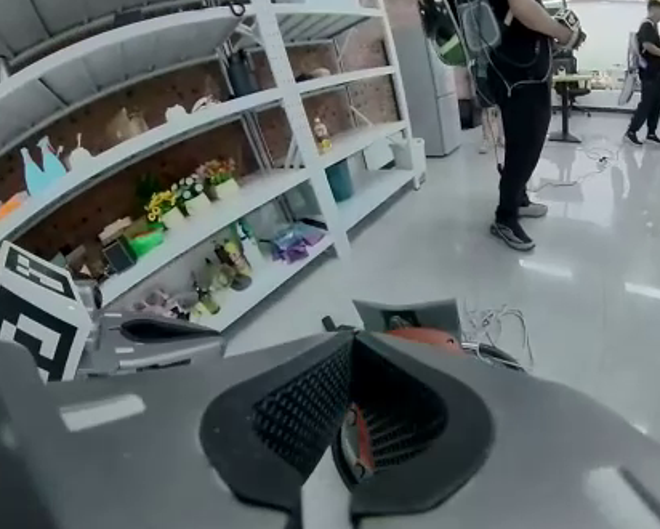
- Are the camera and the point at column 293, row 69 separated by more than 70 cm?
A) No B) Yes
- B
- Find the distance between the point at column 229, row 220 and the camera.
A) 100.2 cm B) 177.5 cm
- A
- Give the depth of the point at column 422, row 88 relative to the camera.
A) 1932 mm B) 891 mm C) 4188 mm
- A
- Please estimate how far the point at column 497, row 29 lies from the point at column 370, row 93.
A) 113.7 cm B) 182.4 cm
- B
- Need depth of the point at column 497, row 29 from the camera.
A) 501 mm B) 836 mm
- A
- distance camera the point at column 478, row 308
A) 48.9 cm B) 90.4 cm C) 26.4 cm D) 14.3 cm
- B
